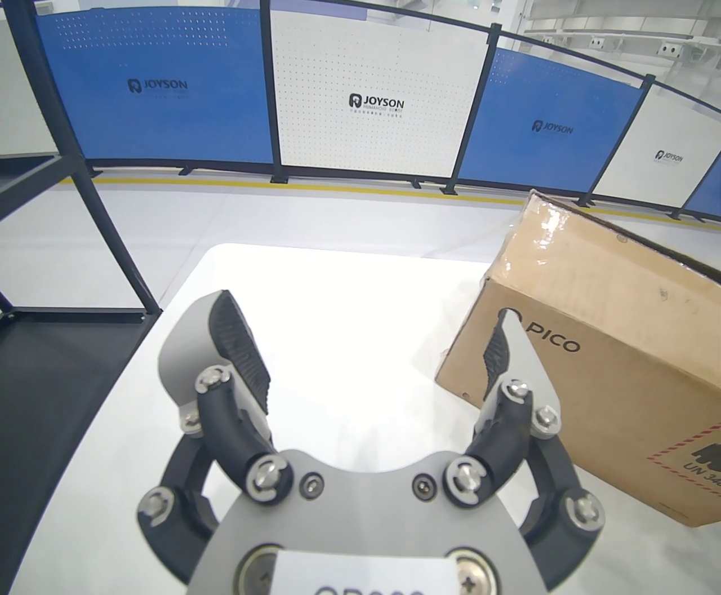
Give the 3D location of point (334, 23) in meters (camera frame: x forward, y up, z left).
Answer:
(1.576, 1.708, 0.211)

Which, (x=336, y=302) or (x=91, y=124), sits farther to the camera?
(x=91, y=124)

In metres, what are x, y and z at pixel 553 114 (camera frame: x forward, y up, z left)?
(2.039, 1.468, -1.488)

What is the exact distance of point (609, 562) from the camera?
0.677ft

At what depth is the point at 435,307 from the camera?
0.424 meters

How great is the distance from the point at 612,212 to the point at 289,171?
308.7 cm

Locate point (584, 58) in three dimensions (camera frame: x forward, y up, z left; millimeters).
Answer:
(1789, 1789, -1618)

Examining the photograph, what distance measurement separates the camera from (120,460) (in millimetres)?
233

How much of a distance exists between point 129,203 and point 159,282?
0.917 meters

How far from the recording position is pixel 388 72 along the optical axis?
178.7 centimetres

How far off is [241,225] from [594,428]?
1843mm

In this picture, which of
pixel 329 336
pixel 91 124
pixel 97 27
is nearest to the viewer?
pixel 329 336

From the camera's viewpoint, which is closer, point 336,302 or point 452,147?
point 336,302

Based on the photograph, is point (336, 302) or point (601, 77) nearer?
point (336, 302)

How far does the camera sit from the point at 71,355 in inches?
19.51

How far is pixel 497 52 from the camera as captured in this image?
68.81 inches

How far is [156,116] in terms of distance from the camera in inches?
68.77

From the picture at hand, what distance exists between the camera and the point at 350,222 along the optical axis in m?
1.859

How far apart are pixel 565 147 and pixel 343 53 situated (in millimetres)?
1972

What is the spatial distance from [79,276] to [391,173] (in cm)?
212.6

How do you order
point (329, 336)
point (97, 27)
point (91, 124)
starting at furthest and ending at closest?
point (91, 124) > point (97, 27) > point (329, 336)

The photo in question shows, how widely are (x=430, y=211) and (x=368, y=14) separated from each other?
1.314m

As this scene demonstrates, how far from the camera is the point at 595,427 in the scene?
23.2cm
